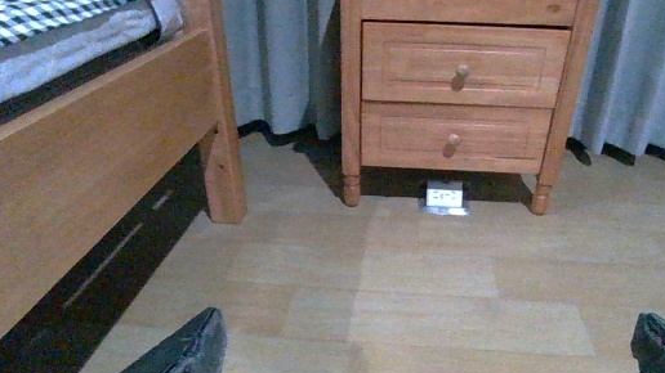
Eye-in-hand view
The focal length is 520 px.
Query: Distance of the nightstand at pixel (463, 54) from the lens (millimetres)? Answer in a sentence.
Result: The nightstand at pixel (463, 54) sits about 936mm away.
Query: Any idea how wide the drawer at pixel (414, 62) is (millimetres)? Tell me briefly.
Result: 138mm wide.
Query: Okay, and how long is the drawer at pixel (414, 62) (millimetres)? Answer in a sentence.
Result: My estimate is 367mm.
